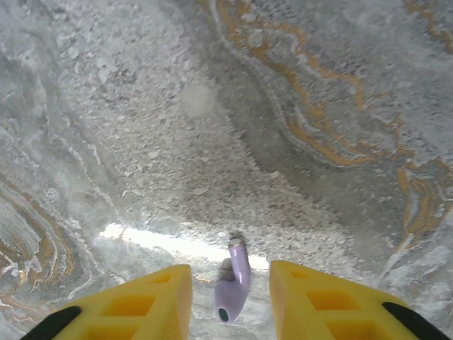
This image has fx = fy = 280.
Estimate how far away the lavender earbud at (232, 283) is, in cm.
11.3
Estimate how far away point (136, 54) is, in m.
0.10
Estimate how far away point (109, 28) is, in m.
0.10
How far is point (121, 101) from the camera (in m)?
0.10
